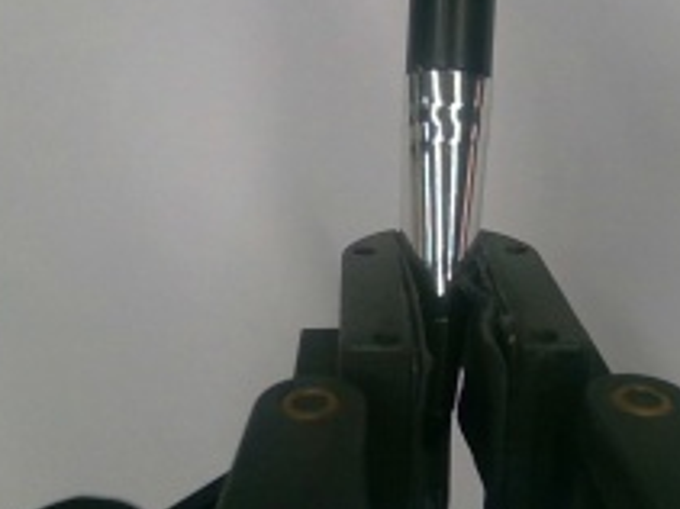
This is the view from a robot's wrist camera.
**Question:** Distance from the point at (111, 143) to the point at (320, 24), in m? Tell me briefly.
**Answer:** Roughly 0.059m.

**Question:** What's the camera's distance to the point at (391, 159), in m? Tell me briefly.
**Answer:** Roughly 0.162m.

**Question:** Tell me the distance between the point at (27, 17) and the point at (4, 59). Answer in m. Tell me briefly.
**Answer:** About 0.012m, straight-line.

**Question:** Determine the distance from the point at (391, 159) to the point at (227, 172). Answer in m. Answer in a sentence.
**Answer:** I'd say 0.039m.

